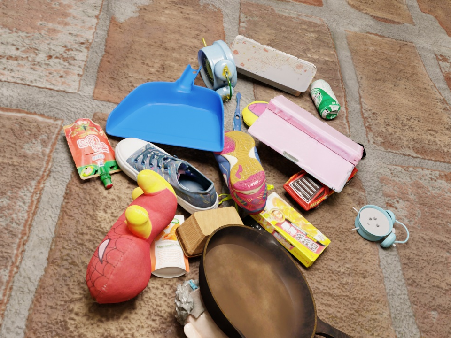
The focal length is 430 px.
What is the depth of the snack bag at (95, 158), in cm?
84.2
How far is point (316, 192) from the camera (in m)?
0.91
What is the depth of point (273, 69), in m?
1.03
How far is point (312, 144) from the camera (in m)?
0.90
